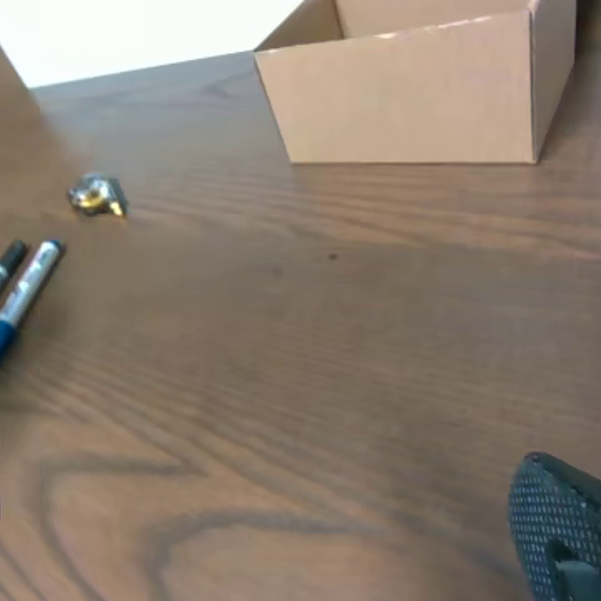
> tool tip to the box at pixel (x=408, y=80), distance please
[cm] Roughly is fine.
33 centimetres
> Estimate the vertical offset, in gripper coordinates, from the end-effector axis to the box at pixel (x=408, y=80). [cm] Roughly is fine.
up 5 centimetres
